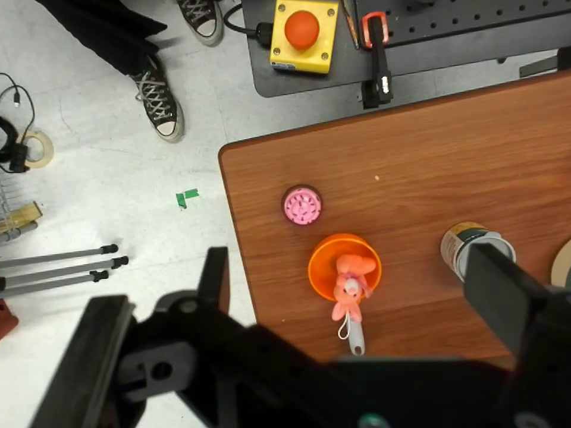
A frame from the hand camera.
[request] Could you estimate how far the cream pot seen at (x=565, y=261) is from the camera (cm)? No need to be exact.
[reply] 52 centimetres
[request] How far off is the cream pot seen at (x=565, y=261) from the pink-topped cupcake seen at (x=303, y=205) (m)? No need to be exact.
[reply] 0.32 metres
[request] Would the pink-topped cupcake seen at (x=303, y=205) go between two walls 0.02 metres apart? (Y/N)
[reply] N
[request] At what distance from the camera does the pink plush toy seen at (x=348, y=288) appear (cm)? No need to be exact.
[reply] 53 centimetres
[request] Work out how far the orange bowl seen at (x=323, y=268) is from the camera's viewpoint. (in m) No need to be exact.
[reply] 0.57 metres
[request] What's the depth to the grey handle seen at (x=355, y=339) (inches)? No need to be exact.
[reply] 22 inches
